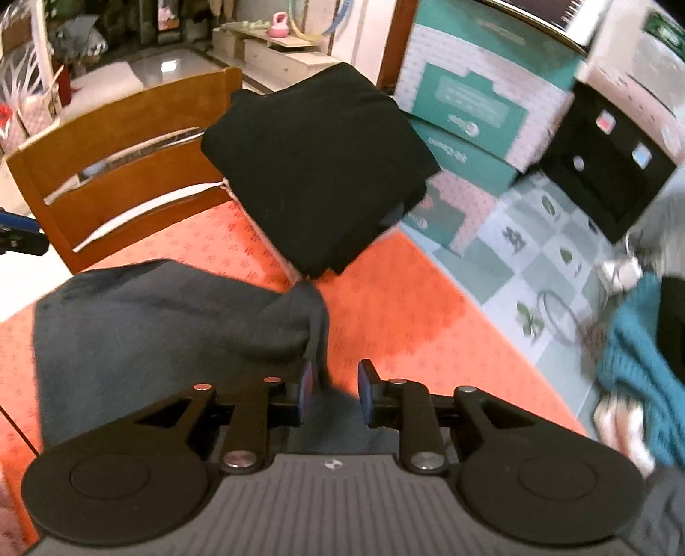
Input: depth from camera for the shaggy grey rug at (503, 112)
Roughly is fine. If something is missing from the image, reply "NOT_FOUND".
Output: NOT_FOUND
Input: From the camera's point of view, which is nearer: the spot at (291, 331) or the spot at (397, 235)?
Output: The spot at (291, 331).
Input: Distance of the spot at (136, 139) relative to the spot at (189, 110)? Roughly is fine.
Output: 0.10 m.
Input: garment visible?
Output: Yes.
